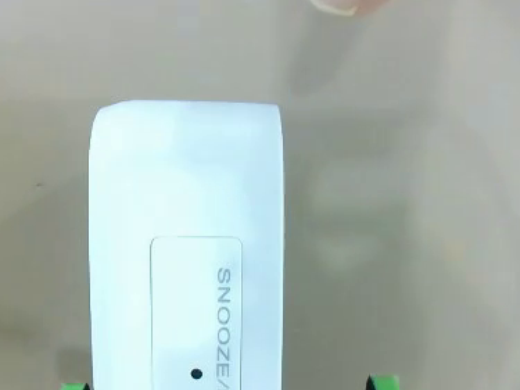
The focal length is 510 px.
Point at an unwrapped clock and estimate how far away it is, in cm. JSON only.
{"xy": [186, 322], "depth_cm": 11.6}
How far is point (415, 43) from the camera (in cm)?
17.9
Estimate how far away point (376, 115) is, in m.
0.182
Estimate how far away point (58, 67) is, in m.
0.188
